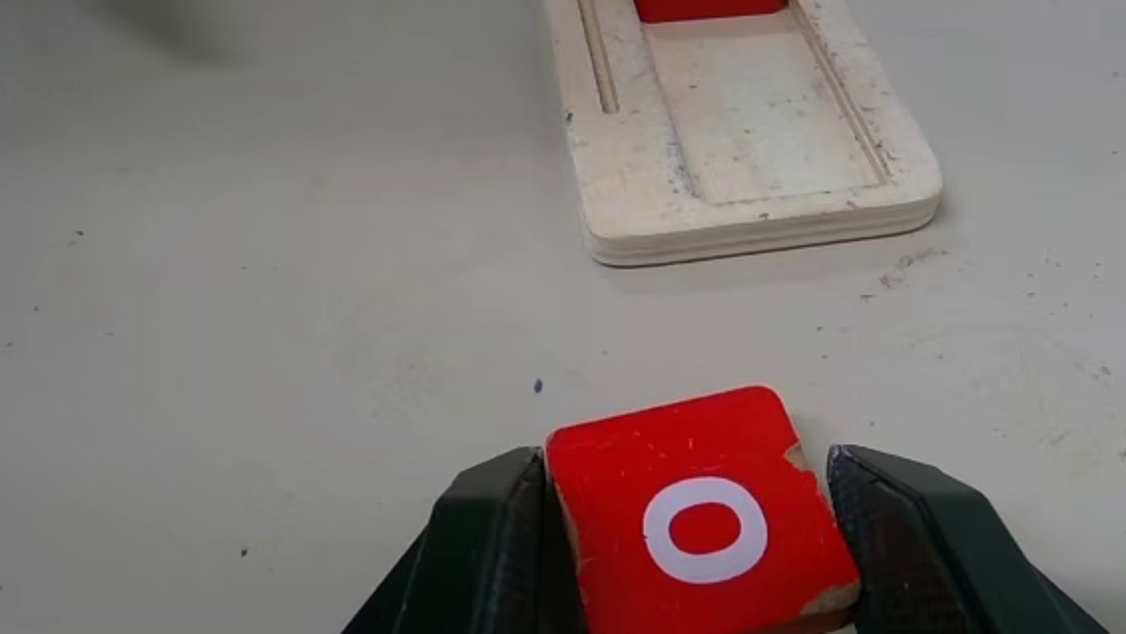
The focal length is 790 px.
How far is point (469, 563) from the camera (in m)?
0.074
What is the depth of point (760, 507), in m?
0.096
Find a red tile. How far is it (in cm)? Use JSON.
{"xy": [700, 525], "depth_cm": 9.5}
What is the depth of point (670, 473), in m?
0.099
